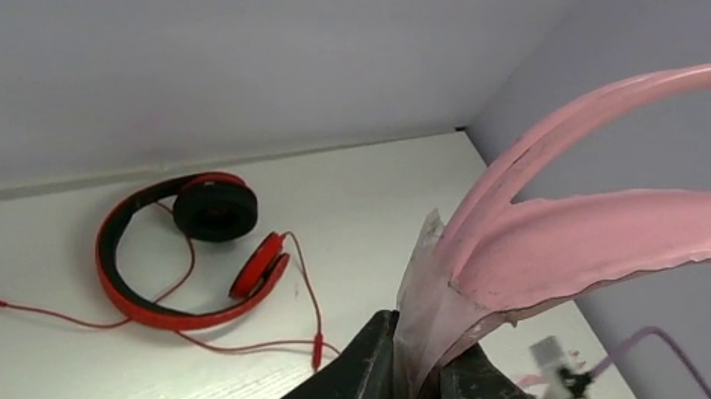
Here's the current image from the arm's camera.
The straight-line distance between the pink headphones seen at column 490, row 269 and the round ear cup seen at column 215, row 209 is 59.2 cm.
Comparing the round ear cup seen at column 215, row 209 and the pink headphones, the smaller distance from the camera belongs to the pink headphones.
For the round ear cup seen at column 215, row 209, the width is 8.6 cm.
